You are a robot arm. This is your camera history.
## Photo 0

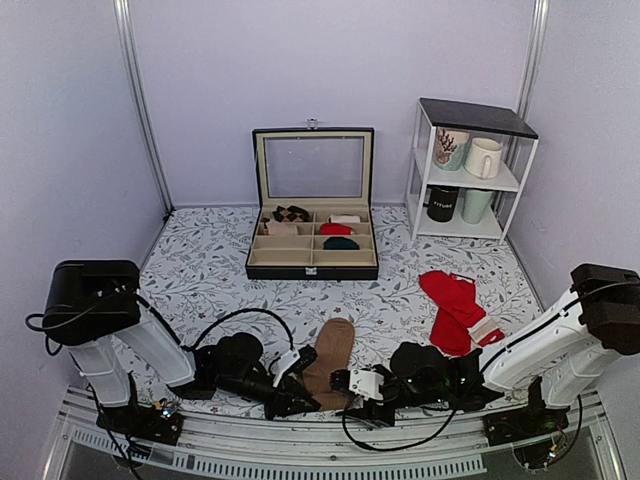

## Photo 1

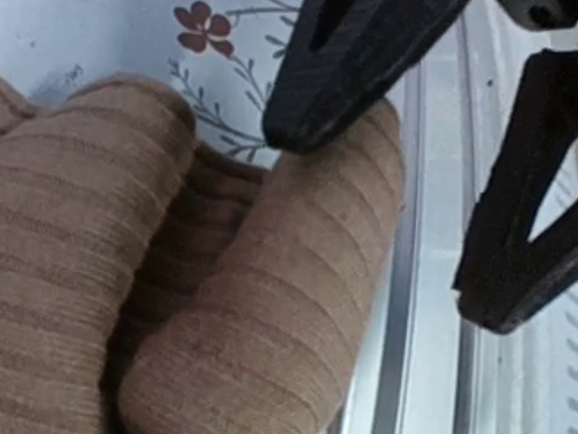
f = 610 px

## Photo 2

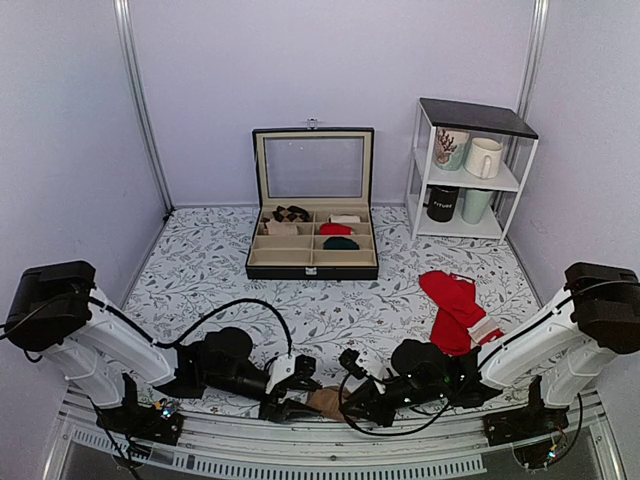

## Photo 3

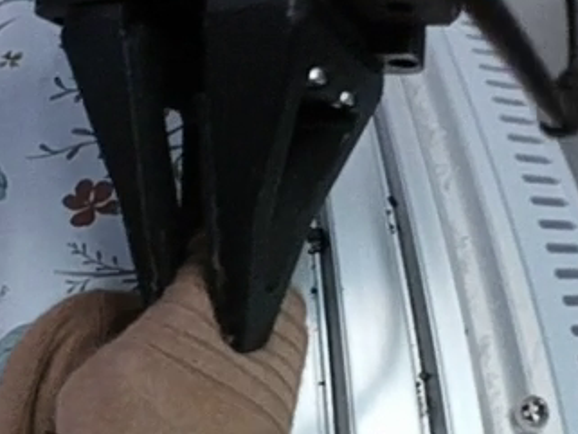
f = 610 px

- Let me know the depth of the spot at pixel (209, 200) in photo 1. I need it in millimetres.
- Roughly 119 millimeters
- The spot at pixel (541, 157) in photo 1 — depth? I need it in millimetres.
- Roughly 126 millimeters
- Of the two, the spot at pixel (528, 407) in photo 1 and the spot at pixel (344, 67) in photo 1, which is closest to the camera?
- The spot at pixel (344, 67) in photo 1
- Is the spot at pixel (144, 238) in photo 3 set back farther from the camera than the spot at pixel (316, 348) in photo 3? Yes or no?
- No
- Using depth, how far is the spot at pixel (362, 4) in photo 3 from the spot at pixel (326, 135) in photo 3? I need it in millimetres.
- Roughly 34 millimeters
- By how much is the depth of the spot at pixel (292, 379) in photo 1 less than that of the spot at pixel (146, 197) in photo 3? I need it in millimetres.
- 47 millimeters
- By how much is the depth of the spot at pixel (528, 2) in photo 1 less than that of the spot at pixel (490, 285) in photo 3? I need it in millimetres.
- 66 millimeters
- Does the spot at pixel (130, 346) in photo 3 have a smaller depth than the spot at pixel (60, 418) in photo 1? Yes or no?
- No
